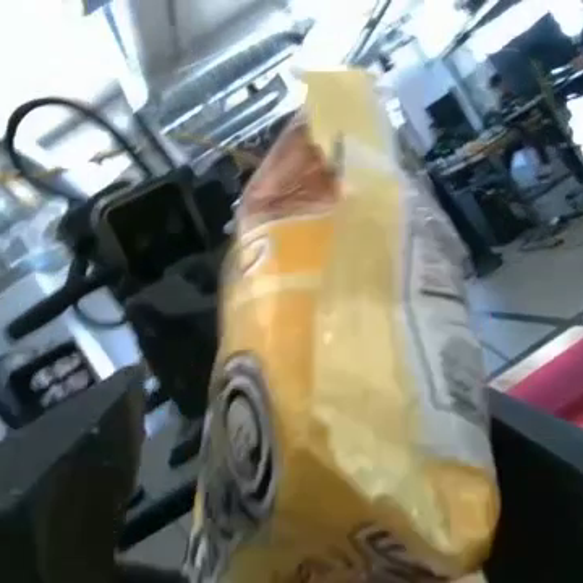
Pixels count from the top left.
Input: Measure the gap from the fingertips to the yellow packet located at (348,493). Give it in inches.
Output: roughly 1.7 inches
